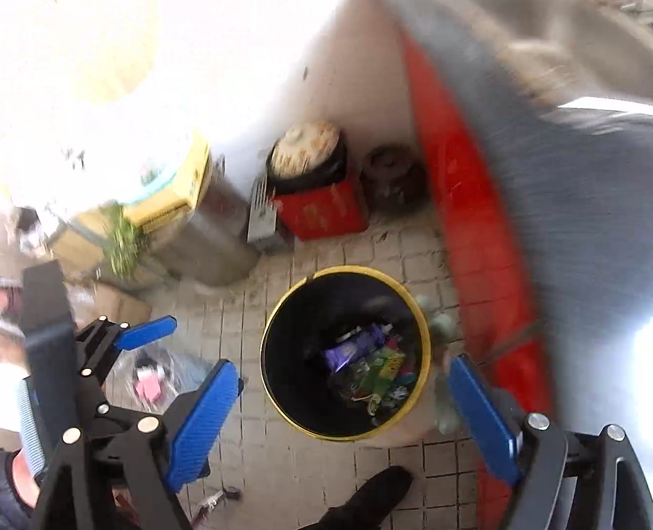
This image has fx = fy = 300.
Between the spot at pixel 505,124 and the spot at pixel 236,330, the one that comes first in depth is the spot at pixel 505,124.
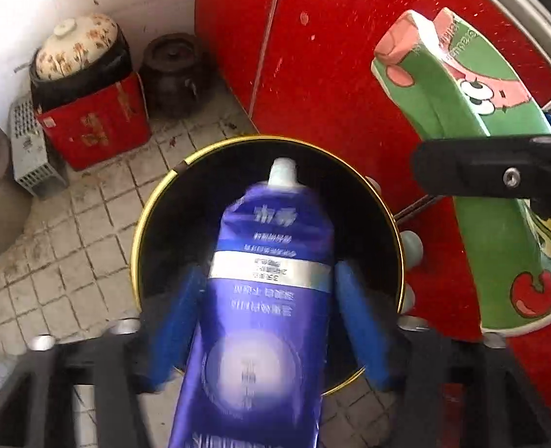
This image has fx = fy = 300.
Between the spot at pixel 90,145 and the spot at pixel 230,396, the one that comes first in depth is the spot at pixel 230,396.
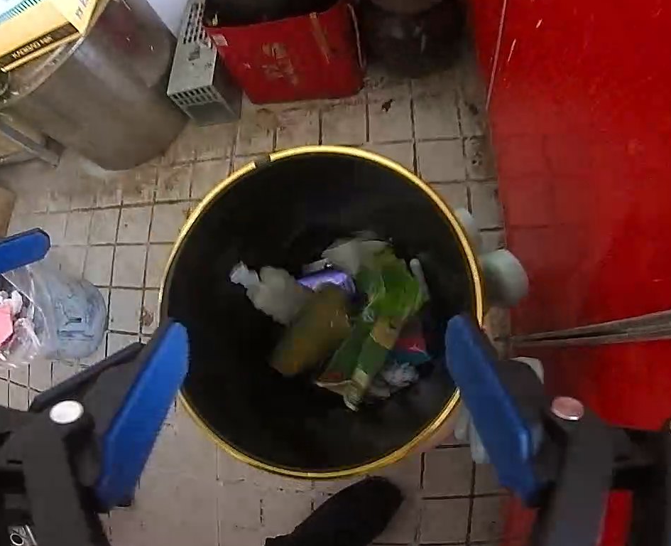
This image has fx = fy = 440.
Between the spot at pixel 283,119 and the spot at pixel 537,1, the one that comes first in depth is the spot at pixel 537,1.
